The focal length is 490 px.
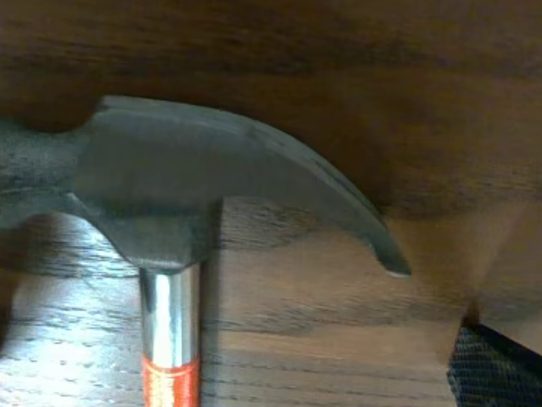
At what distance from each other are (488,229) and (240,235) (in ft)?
0.140

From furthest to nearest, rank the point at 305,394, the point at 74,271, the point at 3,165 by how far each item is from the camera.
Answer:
the point at 305,394, the point at 74,271, the point at 3,165

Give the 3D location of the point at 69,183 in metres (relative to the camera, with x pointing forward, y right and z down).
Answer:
(0.061, -0.026, -0.003)

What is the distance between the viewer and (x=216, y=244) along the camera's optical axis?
0.280ft

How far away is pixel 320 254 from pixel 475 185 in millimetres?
28

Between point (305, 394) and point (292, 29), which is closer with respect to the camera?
point (292, 29)

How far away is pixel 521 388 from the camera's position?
0.078m

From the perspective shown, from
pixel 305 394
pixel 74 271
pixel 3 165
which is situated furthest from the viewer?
pixel 305 394

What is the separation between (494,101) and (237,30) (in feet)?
0.131

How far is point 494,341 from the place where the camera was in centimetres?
9.0

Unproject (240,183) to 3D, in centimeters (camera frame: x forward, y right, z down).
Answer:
(6.7, -0.4, -0.3)

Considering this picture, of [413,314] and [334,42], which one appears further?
[413,314]

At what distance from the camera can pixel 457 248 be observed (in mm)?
90

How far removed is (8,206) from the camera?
0.062 m

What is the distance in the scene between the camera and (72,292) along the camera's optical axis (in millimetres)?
88

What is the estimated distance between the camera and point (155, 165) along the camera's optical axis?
0.063 m

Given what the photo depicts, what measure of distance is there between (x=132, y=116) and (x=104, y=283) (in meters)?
0.039

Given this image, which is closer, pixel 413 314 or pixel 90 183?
pixel 90 183

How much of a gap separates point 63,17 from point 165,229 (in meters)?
0.033

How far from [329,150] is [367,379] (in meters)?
0.054

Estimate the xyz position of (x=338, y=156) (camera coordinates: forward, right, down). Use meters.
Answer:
(0.079, 0.010, -0.007)

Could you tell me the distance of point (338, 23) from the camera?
68mm

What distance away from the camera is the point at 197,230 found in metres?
0.067
